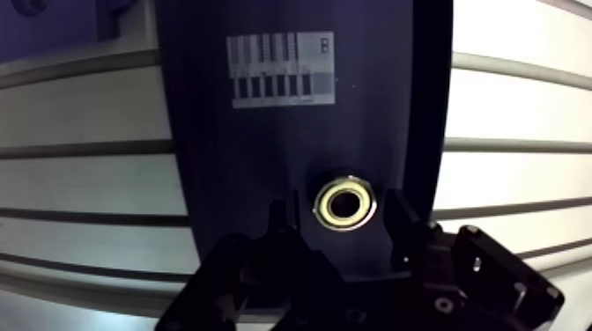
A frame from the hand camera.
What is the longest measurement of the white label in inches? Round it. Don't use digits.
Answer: Two inches.
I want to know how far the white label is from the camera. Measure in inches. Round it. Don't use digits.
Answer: Six inches.
